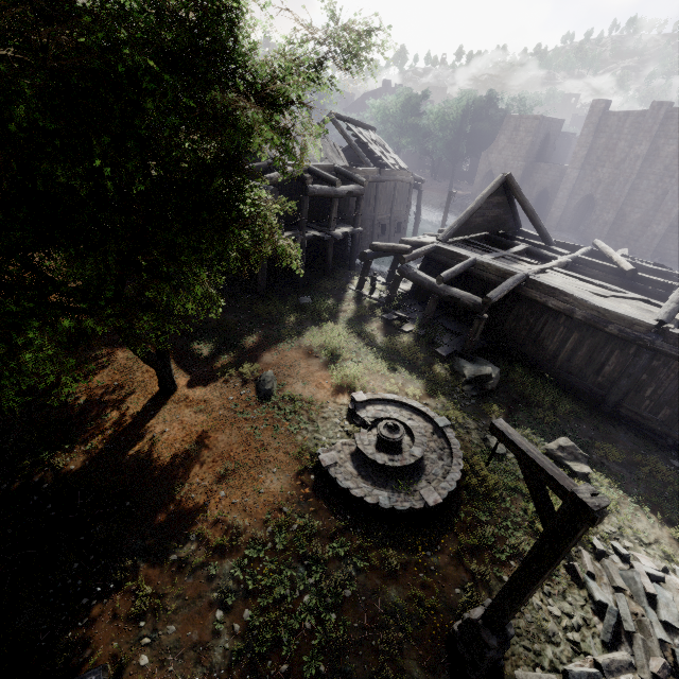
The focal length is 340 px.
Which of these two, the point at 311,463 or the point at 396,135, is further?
the point at 396,135

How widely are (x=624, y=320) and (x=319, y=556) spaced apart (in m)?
12.4

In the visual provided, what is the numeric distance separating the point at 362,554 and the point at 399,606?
1.17 meters

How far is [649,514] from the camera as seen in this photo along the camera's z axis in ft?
30.8

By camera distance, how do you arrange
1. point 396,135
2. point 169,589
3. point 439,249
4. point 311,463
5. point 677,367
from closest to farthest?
point 169,589
point 311,463
point 677,367
point 439,249
point 396,135

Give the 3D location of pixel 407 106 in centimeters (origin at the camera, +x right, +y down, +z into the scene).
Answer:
(990, -3370, 4912)

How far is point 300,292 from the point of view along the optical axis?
18016 mm

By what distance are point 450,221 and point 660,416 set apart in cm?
3597

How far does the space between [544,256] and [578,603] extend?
15137 millimetres

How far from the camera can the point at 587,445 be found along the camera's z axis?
11.3 metres

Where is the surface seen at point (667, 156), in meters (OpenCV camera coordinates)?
(29.08, -16.21, 30.06)

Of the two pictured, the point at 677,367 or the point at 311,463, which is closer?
the point at 311,463

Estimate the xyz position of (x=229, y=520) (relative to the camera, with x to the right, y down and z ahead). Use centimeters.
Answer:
(-253, 416, 782)

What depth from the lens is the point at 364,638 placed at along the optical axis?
6.38m

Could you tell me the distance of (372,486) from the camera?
8.66 meters

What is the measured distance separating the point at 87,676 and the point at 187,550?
11.2 feet

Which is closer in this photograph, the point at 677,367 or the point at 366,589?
the point at 366,589

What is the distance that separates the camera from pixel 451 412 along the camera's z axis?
11.6 meters

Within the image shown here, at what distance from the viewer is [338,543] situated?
7672mm

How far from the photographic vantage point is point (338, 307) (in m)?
16.9

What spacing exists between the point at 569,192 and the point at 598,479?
37274 millimetres

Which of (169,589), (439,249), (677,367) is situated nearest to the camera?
(169,589)

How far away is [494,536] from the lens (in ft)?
27.2
